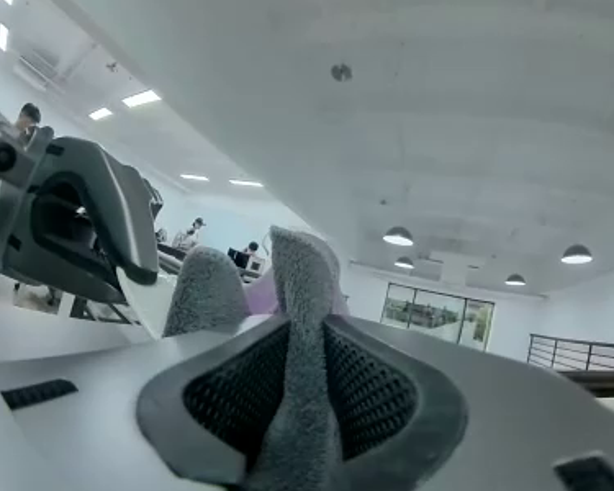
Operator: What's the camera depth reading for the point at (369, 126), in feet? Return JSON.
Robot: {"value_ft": 11.4}
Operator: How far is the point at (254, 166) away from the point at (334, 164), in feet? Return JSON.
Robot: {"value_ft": 6.8}
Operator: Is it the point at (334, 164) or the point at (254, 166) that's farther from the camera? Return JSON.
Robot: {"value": "point at (334, 164)"}
